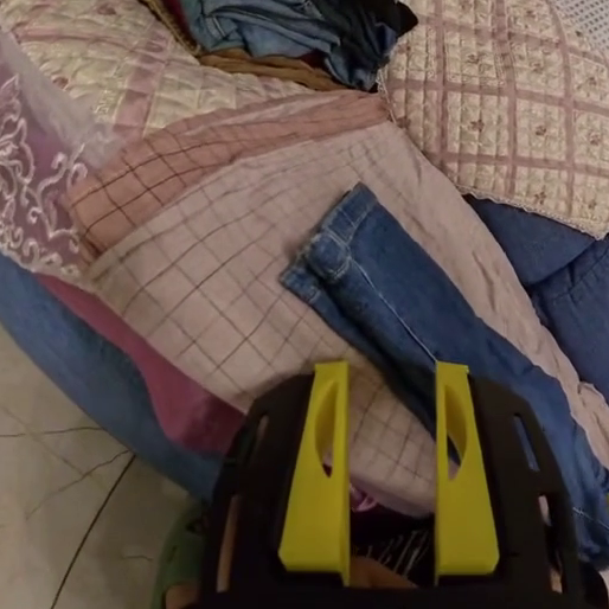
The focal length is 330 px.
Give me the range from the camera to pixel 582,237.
1425 millimetres
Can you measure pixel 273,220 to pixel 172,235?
184 millimetres
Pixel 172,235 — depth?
467 millimetres
